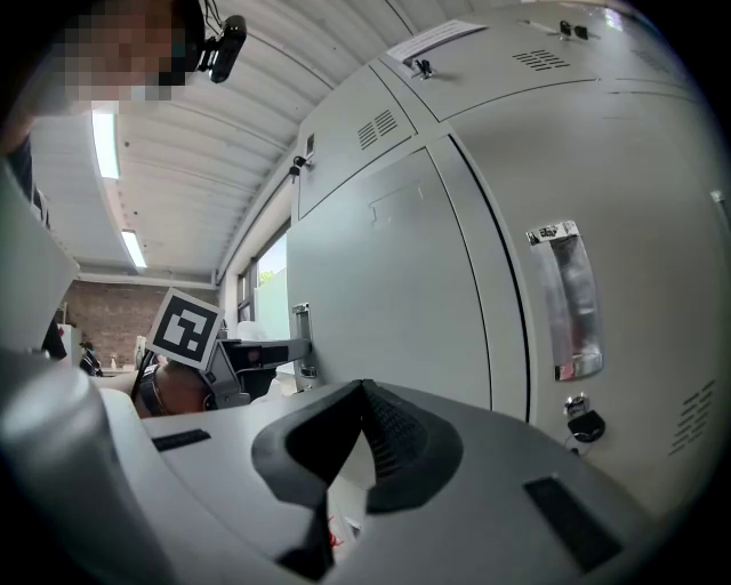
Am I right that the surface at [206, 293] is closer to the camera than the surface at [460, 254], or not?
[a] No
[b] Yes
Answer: [a]
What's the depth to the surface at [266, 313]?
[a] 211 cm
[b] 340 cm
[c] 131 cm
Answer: [a]
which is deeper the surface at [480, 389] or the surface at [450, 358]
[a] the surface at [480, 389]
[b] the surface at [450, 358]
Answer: [b]
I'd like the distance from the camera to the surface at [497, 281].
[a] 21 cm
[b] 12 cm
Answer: [b]
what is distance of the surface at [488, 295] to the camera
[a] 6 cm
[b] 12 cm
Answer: [b]
